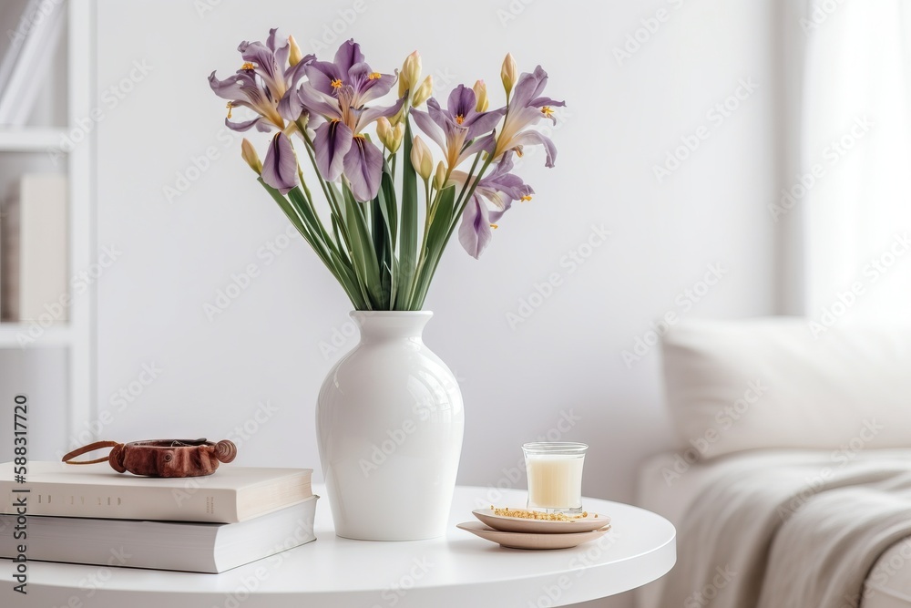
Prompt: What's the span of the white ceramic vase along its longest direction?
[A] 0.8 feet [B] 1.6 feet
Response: [A] 0.8 feet

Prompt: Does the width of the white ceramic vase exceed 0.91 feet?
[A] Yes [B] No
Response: [B] No

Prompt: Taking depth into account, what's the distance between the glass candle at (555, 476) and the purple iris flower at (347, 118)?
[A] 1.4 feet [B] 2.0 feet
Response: [A] 1.4 feet

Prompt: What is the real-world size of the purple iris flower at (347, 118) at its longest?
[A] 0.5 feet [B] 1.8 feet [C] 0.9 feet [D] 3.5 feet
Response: [A] 0.5 feet

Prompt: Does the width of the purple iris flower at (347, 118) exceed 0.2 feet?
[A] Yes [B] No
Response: [A] Yes

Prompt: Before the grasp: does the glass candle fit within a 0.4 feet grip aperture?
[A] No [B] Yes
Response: [B] Yes

